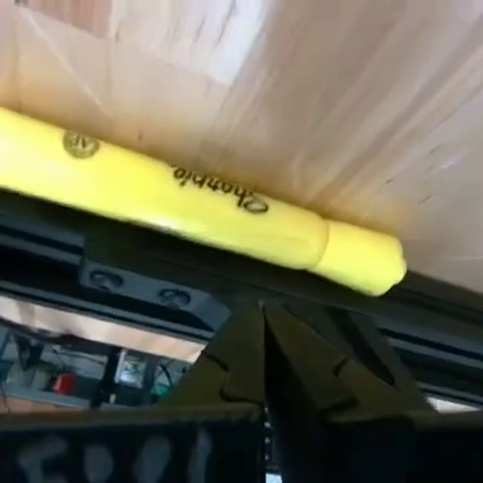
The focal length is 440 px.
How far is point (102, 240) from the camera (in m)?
0.11
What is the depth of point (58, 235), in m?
0.11
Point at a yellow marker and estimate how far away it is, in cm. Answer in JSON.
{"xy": [18, 154], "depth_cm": 9.7}
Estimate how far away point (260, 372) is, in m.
0.07
